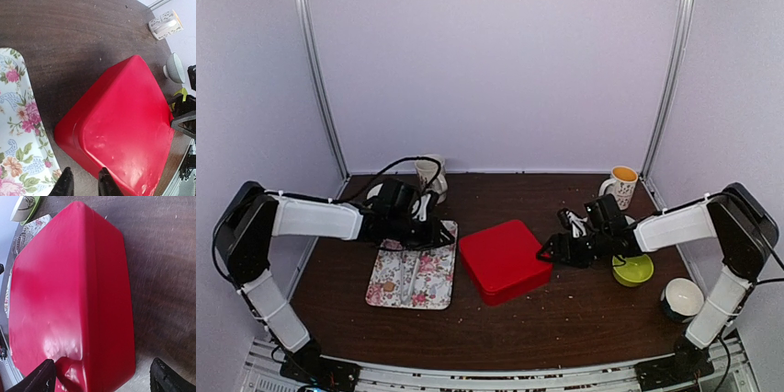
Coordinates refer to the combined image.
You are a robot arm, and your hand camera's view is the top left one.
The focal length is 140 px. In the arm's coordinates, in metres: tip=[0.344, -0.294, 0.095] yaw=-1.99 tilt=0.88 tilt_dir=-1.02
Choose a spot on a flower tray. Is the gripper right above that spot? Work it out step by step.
Flower tray: pixel (12, 102)
Where the gripper would land: (52, 159)
Gap right in the picture: about -0.050 m
Gap up in the picture: about 0.064 m
Picture right, in the arm's axes = (cos(yaw), sin(yaw)) = (cos(-1.99), sin(-1.99)) = (-0.407, -0.913)
Picture up, in the arm's axes = (-sin(yaw), cos(yaw)) = (0.913, -0.407)
Move = gap right * picture right + gap up * picture up = -0.050 * (-0.407, -0.913) + 0.064 * (0.913, -0.407) = (0.079, 0.020) m
New position = tip + move = (0.344, -0.294) + (0.079, 0.020) = (0.423, -0.274) m
Distance to move = sqrt(0.079^2 + 0.020^2) = 0.081 m
Lined up (within 0.02 m)? 0.081 >= 0.02, so no
